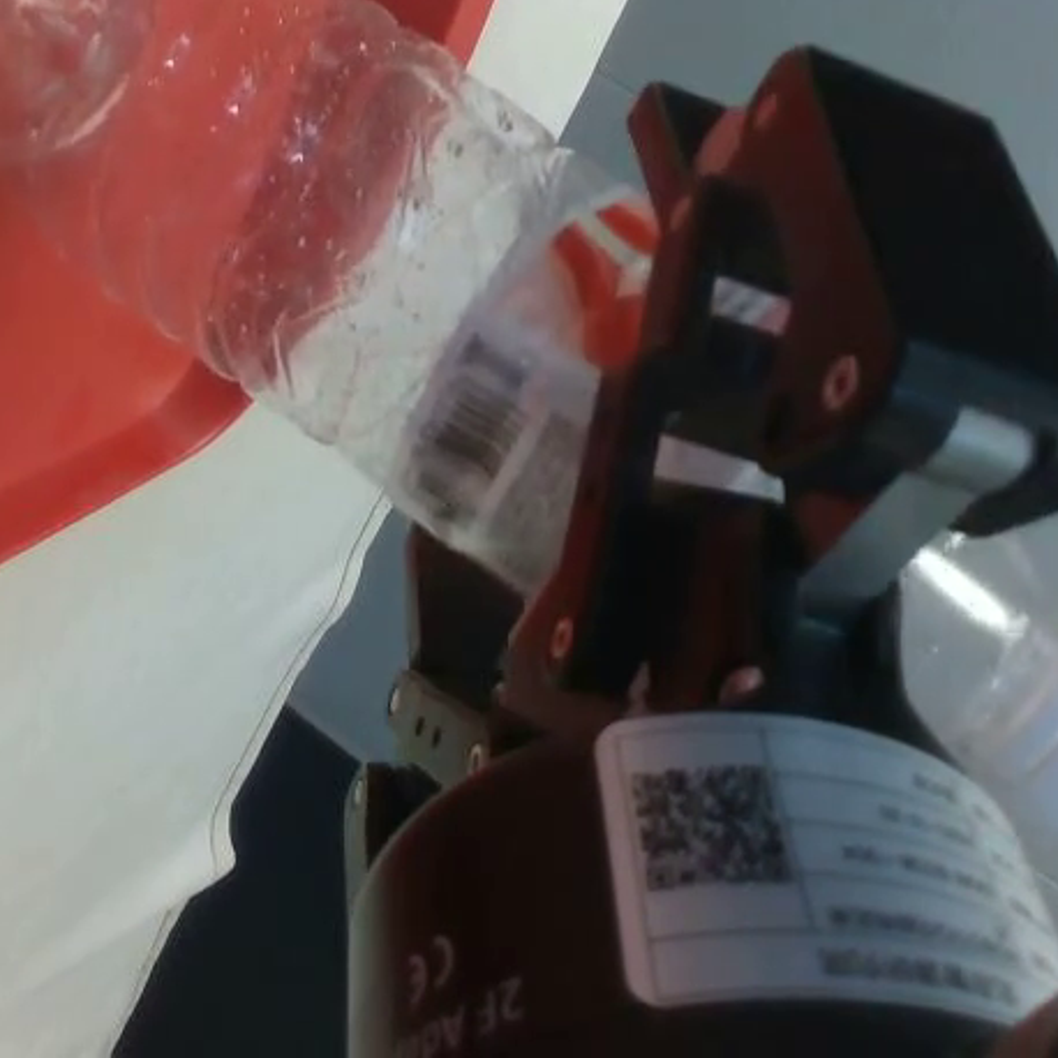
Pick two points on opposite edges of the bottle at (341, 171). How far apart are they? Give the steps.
Real span ~ 6.3 cm
Opposite edges: (202, 359), (435, 46)
Span in the image = sqrt((435 - 202)**2 + (359 - 46)**2) = 390 px
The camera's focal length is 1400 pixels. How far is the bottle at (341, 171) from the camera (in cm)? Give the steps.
Depth = focal length * real span / span in the image = 1400 * 6.3 / 390 = 22.6 cm
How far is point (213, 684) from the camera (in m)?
0.65
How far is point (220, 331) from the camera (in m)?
0.23
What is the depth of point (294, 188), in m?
0.22
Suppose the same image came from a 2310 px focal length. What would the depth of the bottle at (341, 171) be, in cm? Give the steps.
Depth = focal length * real span / span in the image = 2310 * 6.3 / 390 = 37.3 cm
